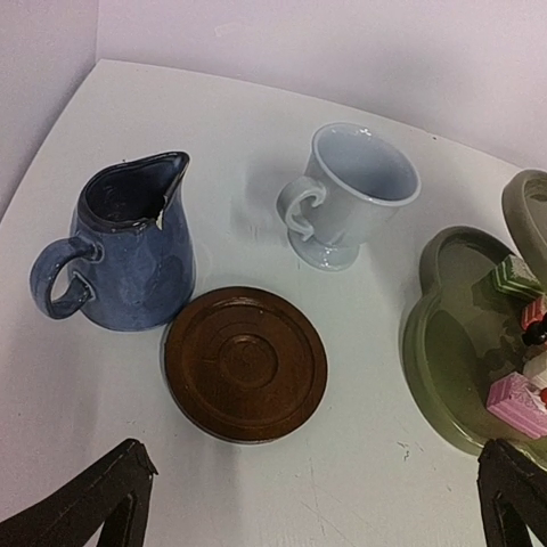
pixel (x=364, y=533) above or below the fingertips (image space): below
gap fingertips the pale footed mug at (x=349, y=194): 18.5cm
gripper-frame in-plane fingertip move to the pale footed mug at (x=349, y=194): right 2.0cm; up 2.4cm
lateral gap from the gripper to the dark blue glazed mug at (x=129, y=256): left 10.3cm
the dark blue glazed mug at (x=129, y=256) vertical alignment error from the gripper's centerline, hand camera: up 0.9cm
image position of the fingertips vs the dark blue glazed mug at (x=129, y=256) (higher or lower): lower
